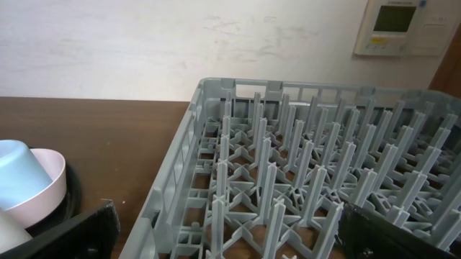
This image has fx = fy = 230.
Q1. Where, left or right, would the grey rack seen at (367, 158) be in a top-bottom flipped copy of the picture?
A1. Right

Q2. If I crop the image to keep only what lies right of the gripper, will the light blue cup still be in the crop?
A2. No

Q3. Going to the light blue cup and then back again, does the gripper move rightward first, in the camera's view?
A3. No

